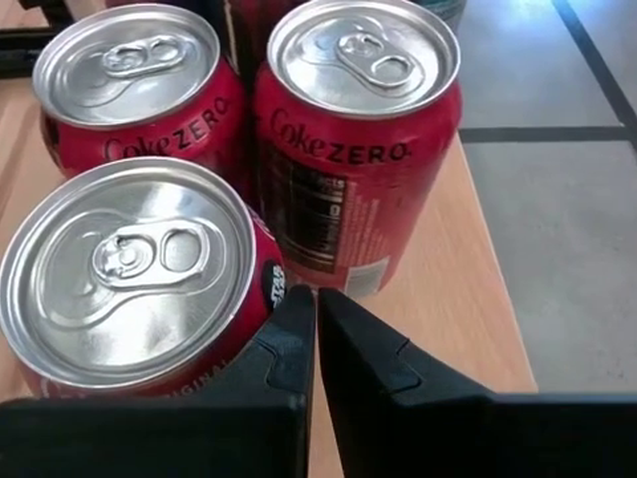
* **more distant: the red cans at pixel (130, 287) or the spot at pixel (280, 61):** spot at pixel (280, 61)
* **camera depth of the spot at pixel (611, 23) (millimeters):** 1975
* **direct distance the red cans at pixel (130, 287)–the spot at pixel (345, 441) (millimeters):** 56
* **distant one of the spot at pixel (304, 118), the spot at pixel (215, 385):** spot at pixel (304, 118)
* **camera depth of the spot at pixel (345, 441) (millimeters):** 80
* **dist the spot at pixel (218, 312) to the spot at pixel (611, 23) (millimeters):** 2481
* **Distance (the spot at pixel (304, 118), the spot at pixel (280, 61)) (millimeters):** 20
